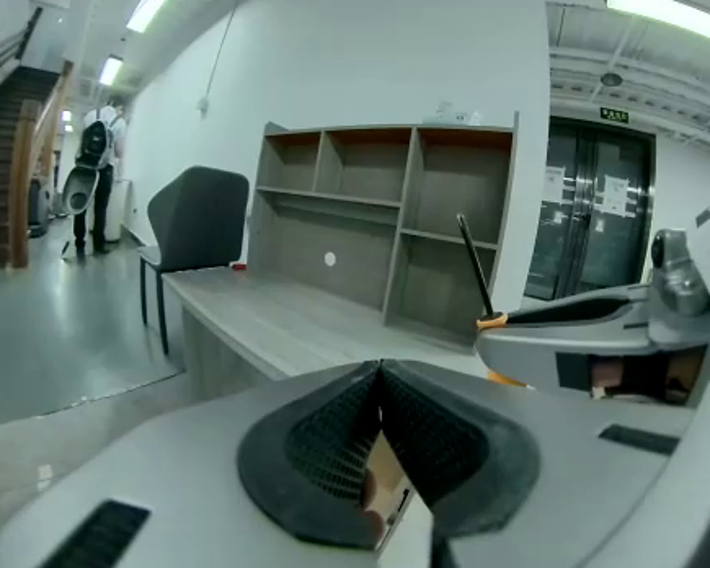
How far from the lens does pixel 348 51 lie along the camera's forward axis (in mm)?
697

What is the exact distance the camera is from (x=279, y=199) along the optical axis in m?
0.96

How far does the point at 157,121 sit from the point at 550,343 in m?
3.16

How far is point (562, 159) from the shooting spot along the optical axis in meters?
2.20

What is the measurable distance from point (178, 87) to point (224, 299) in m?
2.27

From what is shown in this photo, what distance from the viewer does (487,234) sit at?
1.968 feet

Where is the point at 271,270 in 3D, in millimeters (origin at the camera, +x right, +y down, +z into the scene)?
(-356, -54, 1038)

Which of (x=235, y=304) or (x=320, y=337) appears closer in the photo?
(x=320, y=337)

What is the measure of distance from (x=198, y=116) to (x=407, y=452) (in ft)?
6.77

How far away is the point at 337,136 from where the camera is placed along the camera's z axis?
27.80 inches

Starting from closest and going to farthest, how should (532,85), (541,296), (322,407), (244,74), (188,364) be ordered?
(322,407) < (532,85) < (188,364) < (244,74) < (541,296)

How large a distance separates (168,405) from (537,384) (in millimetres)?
1223

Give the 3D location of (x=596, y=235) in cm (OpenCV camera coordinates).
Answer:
(294.8, -47.2, 219.6)

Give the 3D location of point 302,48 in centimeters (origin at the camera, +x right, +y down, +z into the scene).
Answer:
(-26.2, -104.8, 80.3)

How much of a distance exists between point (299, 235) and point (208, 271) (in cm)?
37.4

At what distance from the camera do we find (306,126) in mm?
862

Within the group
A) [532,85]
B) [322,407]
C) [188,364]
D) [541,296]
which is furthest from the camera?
[541,296]

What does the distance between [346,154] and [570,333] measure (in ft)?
2.78

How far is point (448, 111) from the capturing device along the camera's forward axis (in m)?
0.51

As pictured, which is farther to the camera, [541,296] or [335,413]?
[541,296]

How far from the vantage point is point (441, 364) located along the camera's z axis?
52.0 cm

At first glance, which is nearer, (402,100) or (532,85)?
(532,85)

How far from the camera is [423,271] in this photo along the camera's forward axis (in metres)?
0.72
